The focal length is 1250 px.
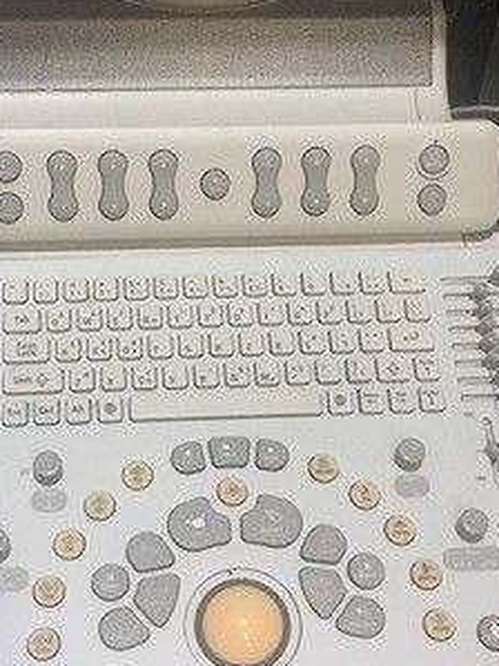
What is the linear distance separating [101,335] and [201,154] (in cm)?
12

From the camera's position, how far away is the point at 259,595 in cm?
60

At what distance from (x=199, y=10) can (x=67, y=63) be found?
0.08m

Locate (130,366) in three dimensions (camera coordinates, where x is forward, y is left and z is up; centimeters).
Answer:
(67, 6, -2)

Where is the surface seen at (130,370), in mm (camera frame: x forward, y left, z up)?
(664, 64, -20)

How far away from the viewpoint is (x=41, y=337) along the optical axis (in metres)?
0.67

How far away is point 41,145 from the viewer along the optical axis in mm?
689

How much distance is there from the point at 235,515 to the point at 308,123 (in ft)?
0.77

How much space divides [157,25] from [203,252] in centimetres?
13

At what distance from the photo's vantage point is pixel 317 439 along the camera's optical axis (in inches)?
25.7

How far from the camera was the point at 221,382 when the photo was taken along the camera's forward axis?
26.2 inches

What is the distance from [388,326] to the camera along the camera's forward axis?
70 cm

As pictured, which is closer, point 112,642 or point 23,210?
point 112,642

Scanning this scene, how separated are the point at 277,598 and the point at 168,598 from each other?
0.05 m

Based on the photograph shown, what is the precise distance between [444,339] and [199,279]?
140mm

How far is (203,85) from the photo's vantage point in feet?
2.35

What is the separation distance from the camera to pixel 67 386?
66 cm

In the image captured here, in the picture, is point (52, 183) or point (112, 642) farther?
point (52, 183)

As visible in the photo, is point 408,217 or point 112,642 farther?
point 408,217

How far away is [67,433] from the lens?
64cm

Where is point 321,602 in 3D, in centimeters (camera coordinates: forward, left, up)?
(60, -3, -13)
